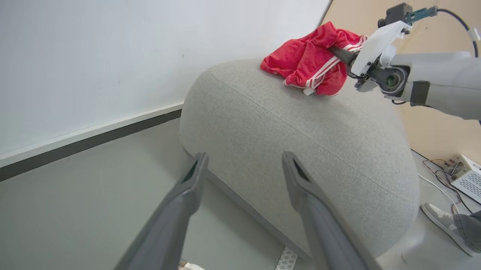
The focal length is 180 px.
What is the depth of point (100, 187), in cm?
46.9
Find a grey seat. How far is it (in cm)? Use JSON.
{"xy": [300, 128], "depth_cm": 35.2}
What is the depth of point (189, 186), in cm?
8.3
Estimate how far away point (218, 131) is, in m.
0.417
